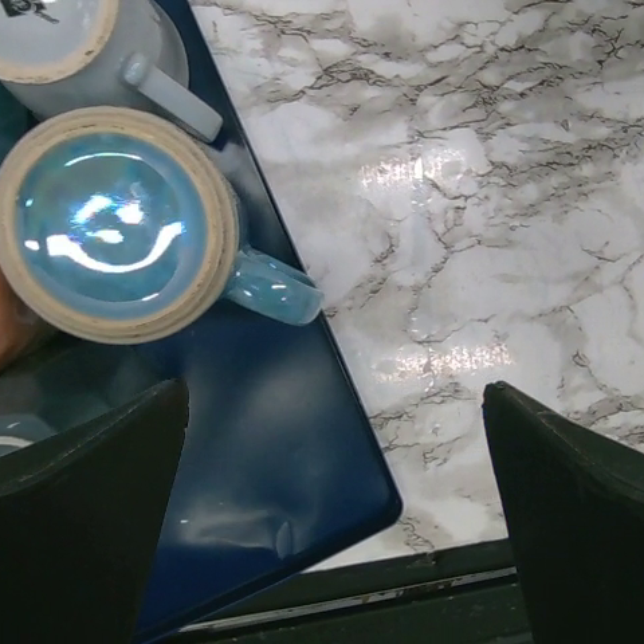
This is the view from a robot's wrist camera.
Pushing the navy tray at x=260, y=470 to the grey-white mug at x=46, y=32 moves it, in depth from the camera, closer
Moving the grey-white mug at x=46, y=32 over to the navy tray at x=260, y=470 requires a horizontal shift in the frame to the right.
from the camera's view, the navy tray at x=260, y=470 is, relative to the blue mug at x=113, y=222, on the right.
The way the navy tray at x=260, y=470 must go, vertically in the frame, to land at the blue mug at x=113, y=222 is up.
